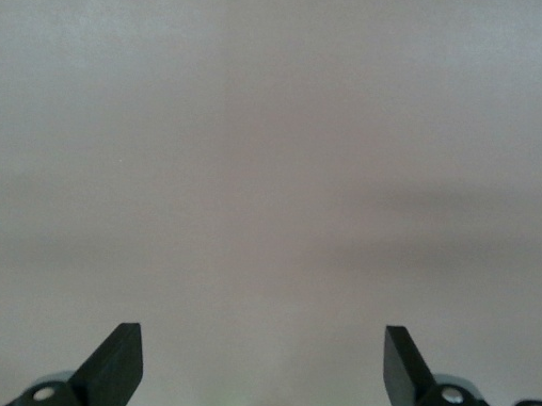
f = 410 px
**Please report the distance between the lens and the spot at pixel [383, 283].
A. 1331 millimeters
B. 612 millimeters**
B. 612 millimeters

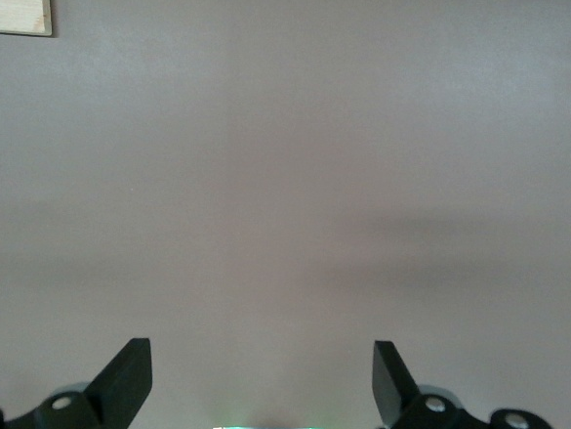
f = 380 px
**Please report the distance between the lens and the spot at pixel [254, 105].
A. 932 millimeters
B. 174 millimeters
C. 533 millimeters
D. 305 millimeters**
C. 533 millimeters

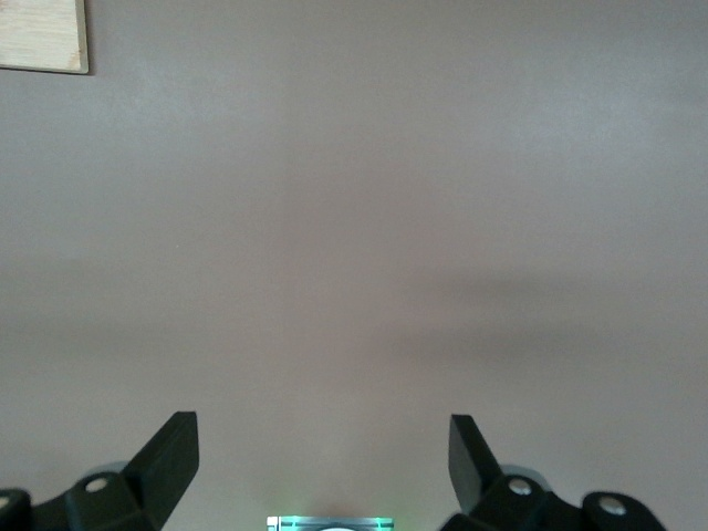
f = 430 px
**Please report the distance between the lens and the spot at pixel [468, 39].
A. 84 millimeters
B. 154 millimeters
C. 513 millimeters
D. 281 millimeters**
C. 513 millimeters

